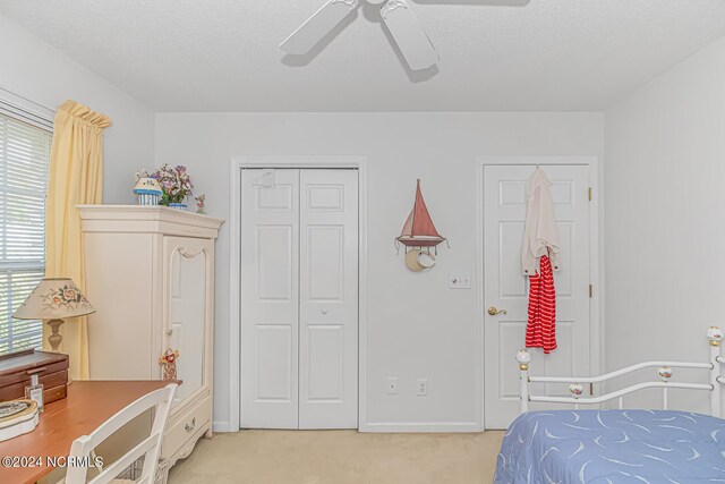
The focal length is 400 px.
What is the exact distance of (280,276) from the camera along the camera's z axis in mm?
3174

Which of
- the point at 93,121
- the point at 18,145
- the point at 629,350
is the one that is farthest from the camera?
the point at 629,350

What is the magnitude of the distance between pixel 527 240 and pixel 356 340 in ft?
4.94

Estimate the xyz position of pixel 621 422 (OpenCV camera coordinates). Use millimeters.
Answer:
(1184, 824, 1853)

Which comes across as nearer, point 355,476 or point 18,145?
point 18,145

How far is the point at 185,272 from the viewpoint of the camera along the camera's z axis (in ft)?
8.52

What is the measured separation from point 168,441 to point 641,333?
304cm

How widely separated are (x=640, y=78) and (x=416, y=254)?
181 centimetres

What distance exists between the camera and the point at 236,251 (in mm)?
3137

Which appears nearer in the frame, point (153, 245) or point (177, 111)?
point (153, 245)

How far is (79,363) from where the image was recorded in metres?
2.18

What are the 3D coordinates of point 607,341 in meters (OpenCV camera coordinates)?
(1.84, 0.75, 3.04)

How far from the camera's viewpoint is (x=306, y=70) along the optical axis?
7.89 feet

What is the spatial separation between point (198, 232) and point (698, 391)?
3.10 m

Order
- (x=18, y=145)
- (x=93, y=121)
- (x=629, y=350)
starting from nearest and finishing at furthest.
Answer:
(x=18, y=145), (x=93, y=121), (x=629, y=350)

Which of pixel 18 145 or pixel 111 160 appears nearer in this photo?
pixel 18 145

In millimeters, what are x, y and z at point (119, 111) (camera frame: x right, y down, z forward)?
(-1625, -871, 2707)

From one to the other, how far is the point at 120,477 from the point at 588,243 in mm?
3397

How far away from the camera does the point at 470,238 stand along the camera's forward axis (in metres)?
3.11

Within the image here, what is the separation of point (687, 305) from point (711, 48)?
4.50 feet

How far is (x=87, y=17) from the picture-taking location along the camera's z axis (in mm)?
1875

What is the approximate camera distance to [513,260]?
10.3ft

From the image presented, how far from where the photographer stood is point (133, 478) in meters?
2.13
